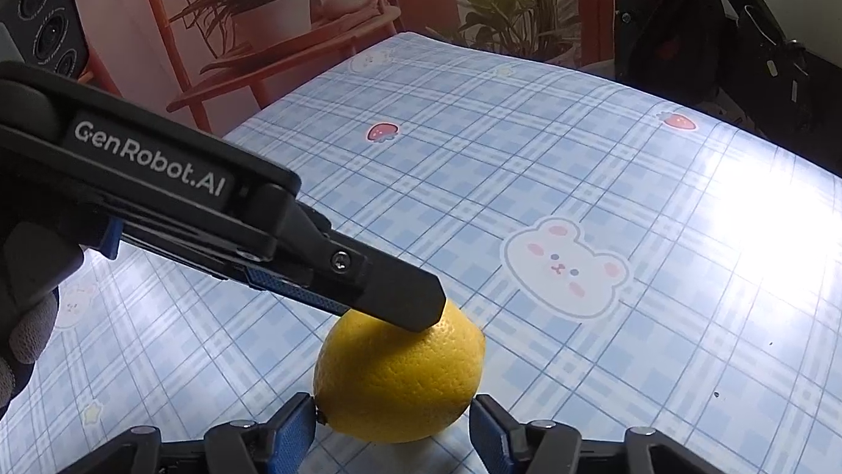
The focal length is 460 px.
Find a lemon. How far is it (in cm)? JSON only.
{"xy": [401, 380], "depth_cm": 11.9}
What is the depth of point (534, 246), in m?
0.212
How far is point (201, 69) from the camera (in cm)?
66.6
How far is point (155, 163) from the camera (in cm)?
7.0
